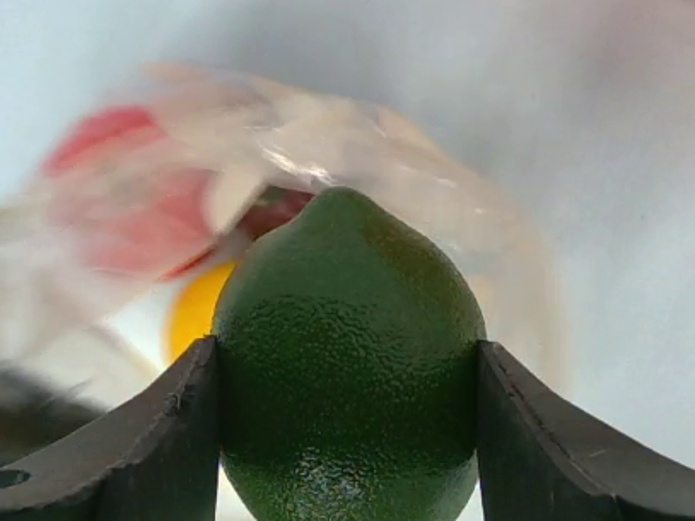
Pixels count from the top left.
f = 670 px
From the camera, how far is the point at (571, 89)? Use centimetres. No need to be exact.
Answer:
30 centimetres.
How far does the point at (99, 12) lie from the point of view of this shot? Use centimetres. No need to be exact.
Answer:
34 centimetres.
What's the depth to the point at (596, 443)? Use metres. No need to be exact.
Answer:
0.09 metres.
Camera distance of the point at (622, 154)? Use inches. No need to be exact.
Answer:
12 inches.
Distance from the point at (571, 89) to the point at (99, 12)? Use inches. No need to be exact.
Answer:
9 inches.
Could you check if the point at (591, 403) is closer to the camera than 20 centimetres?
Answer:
Nope.
